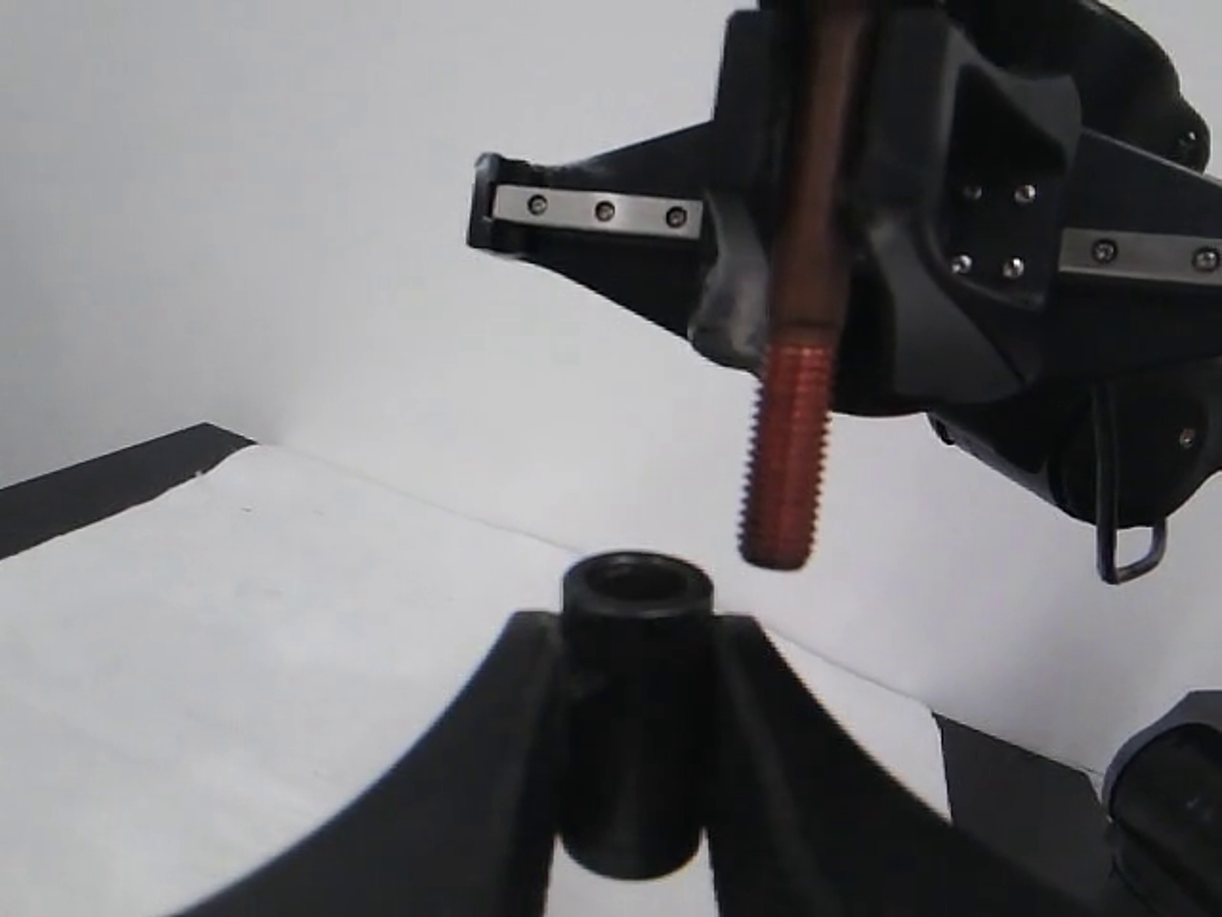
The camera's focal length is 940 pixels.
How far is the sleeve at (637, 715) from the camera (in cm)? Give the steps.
Physical size ≈ 3.6 cm
Opposite edges: (636, 879), (639, 553)
Size in the image = √((639 - 636)² + (879 - 553)²) = 326 px
Distance = focal length · physical size / size in the image = 940 · 3.6 / 326 = 10.4 cm
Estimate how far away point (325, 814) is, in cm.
44.6
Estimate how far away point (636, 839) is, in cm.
10.3
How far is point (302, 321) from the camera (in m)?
0.771
